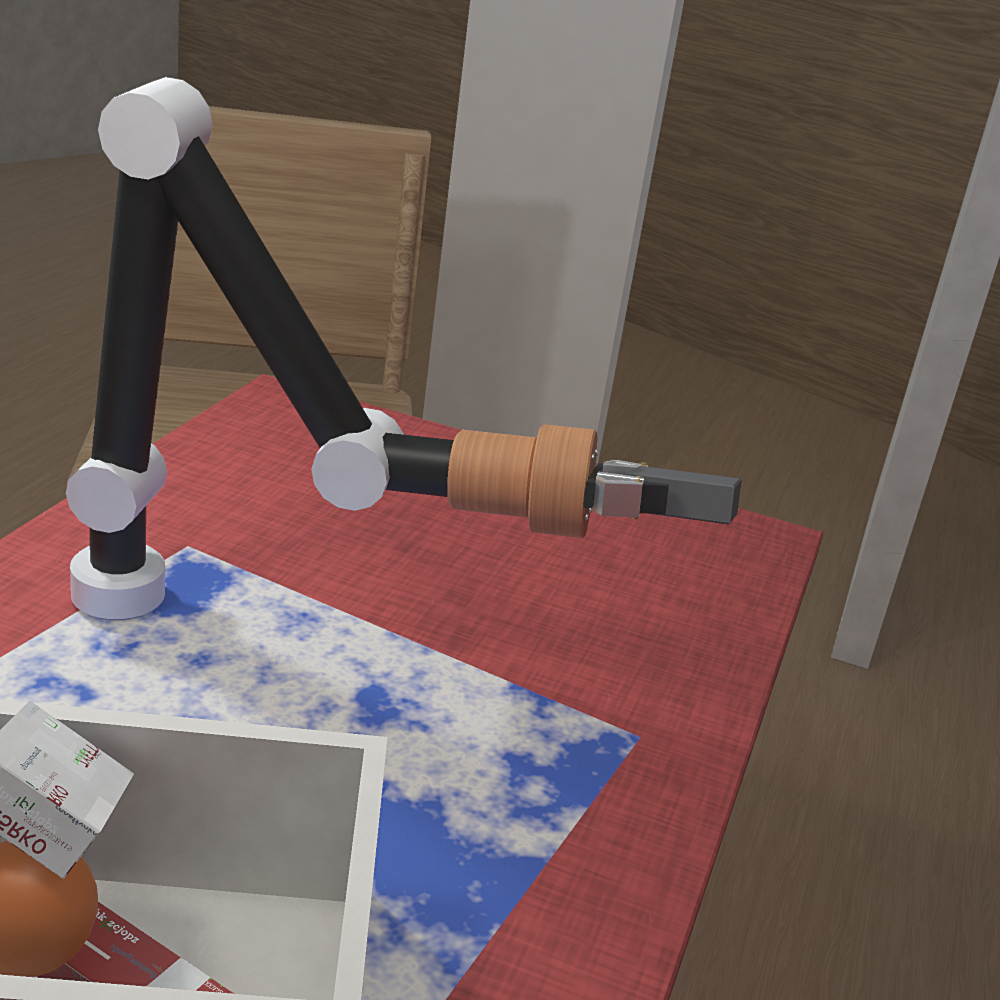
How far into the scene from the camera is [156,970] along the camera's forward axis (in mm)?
680

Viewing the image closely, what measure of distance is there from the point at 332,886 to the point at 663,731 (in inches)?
12.03

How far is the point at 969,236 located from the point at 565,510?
1.335 m

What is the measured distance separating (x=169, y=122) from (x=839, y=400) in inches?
111.45

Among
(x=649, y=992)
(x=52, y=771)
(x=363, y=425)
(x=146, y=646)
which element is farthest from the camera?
(x=146, y=646)

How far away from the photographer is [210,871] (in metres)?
0.778

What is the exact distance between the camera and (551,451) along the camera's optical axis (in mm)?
902

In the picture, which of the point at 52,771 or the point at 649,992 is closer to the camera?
the point at 52,771

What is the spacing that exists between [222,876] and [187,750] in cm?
9.5

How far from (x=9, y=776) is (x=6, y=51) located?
4148mm

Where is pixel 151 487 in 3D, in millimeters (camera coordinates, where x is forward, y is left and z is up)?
(993, 263, 9)

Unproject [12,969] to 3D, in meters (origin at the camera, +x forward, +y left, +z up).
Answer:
(0.641, 0.237, -0.229)

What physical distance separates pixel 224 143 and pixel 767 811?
1.241 metres

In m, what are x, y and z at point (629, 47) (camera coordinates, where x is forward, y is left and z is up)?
(2.249, -0.221, 0.774)

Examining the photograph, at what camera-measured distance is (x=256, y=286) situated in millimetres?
887

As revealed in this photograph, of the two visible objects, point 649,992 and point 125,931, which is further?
point 649,992

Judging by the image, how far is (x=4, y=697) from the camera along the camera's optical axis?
920 mm

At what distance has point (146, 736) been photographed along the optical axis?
2.396 feet

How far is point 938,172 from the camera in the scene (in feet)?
10.199

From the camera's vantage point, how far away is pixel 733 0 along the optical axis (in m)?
3.314

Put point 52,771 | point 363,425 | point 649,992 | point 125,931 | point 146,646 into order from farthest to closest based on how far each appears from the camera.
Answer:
point 146,646, point 363,425, point 649,992, point 125,931, point 52,771

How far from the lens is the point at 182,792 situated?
0.749 metres

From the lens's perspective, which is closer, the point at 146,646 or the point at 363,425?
the point at 363,425
